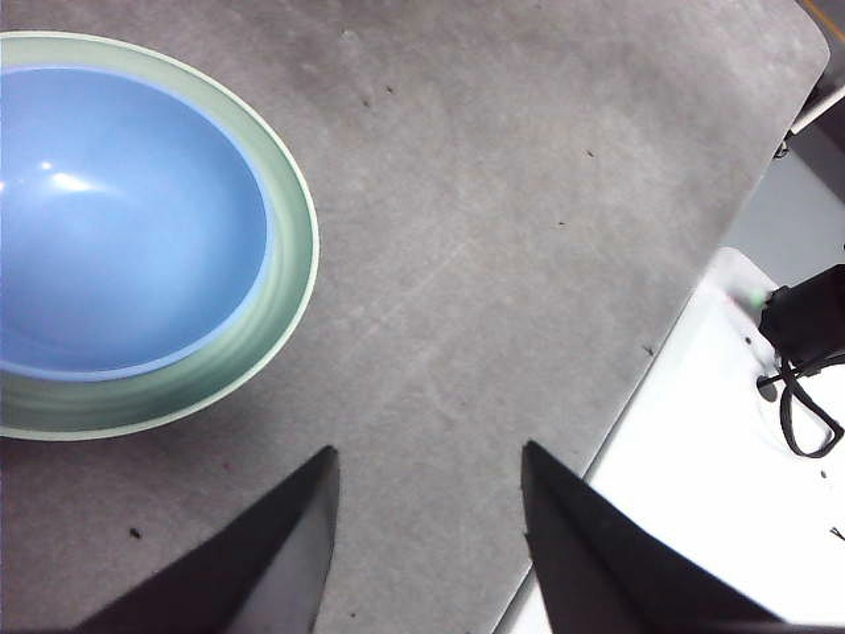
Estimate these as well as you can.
In the wrist camera image, what side-to-side and up-down translation aligns the tool tip with the bowl located at x=119, y=218?
A: 148mm right / 16mm up B: 148mm left / 16mm up
B
How far in the gripper's pointing direction does the bowl located at x=119, y=218 lie beyond the fingertips?
A: 176mm B: 295mm C: 105mm
A
